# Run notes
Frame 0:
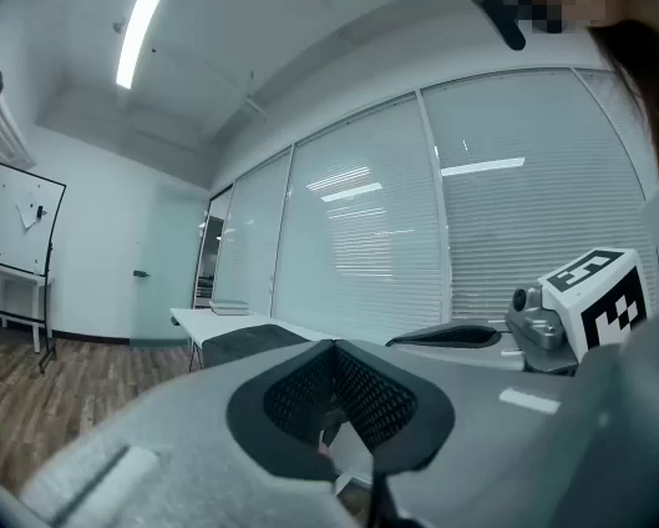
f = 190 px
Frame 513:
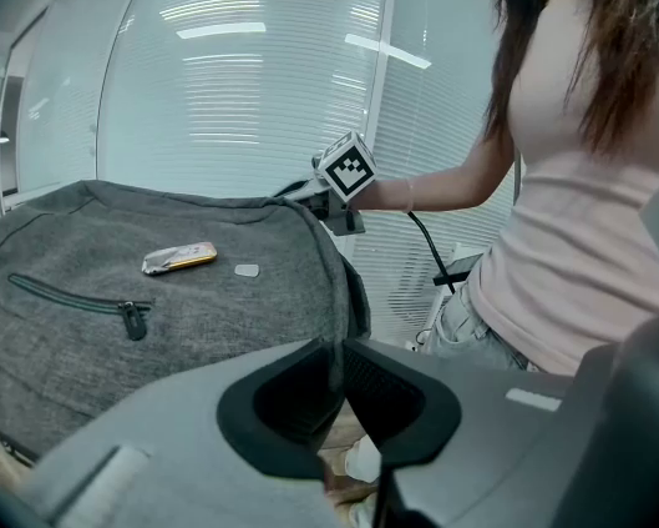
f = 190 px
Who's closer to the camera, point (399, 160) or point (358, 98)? point (358, 98)
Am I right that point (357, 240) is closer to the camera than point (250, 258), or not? no
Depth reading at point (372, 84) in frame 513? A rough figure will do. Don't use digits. forty-seven centimetres
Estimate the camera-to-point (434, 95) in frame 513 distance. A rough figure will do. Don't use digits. fifty centimetres
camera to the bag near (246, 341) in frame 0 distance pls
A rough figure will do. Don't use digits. fifty-five centimetres
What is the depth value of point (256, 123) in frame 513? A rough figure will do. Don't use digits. fifty centimetres
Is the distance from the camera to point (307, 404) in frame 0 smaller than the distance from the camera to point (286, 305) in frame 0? yes
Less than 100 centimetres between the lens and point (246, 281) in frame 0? no
